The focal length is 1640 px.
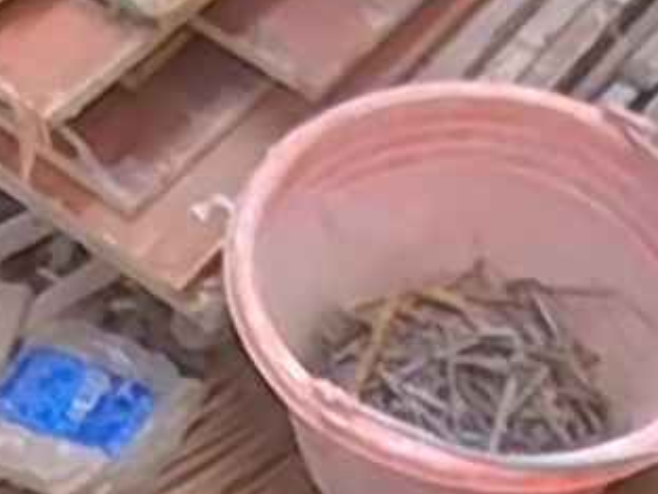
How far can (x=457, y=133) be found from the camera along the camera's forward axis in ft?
3.02

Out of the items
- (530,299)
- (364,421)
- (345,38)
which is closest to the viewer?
(364,421)

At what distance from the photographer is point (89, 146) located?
2.926ft

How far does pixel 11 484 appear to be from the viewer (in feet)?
3.09

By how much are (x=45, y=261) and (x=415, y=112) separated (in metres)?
0.28

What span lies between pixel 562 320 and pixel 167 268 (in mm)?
238

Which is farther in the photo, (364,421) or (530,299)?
(530,299)

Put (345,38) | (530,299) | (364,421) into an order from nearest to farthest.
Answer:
(364,421), (345,38), (530,299)

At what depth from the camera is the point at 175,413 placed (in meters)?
0.96

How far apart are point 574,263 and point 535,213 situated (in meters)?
0.04

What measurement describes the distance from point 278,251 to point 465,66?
0.552ft

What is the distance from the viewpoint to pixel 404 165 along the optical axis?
943mm

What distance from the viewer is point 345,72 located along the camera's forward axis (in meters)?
0.85

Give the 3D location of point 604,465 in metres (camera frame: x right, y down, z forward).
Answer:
(0.126, 0.100, 0.761)

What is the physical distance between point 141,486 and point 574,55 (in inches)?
15.27

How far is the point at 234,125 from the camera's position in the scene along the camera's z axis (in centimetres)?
89.7

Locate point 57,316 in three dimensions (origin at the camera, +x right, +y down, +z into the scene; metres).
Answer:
(-0.168, 0.043, 1.010)

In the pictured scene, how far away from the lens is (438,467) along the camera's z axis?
2.444ft

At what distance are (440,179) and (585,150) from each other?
88 millimetres

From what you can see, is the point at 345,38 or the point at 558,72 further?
the point at 558,72

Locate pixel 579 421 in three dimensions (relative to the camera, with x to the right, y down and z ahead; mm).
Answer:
(140, 98, 935)

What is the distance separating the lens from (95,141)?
89.6 centimetres

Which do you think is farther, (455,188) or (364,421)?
(455,188)
